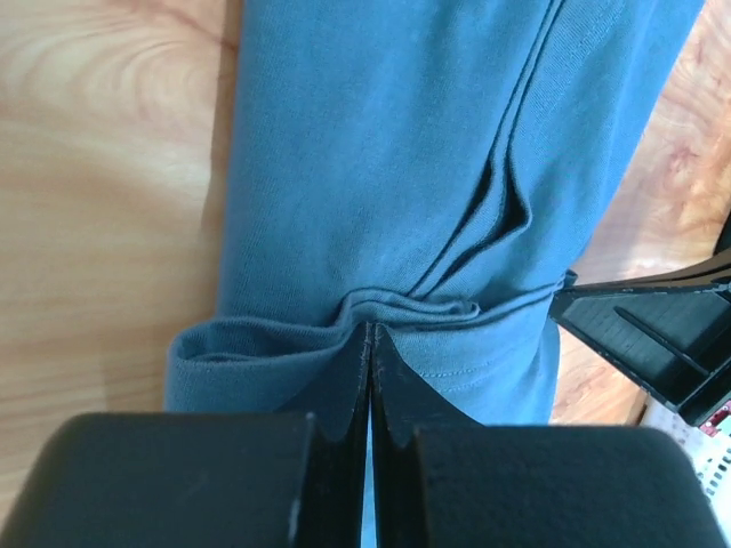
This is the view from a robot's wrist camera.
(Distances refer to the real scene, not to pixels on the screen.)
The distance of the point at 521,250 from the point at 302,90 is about 4 inches.
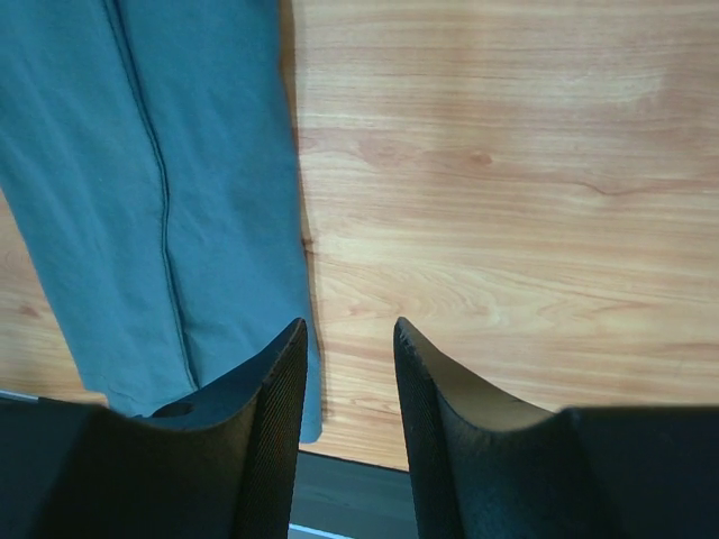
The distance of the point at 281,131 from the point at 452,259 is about 4 inches.
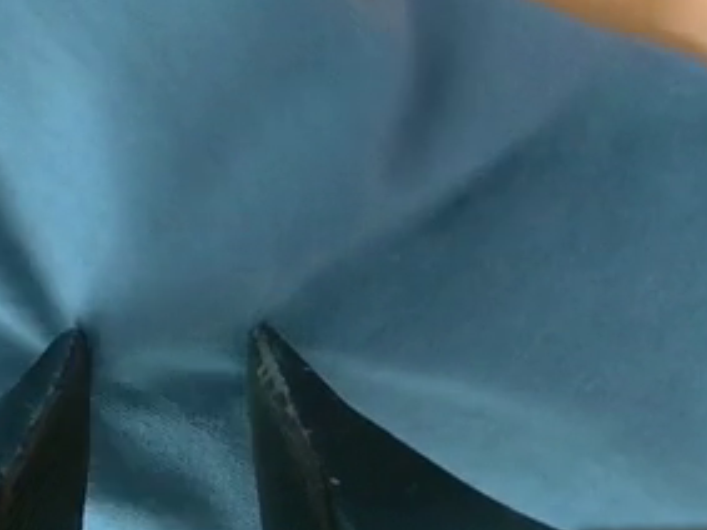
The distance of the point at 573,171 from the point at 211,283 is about 2 inches.
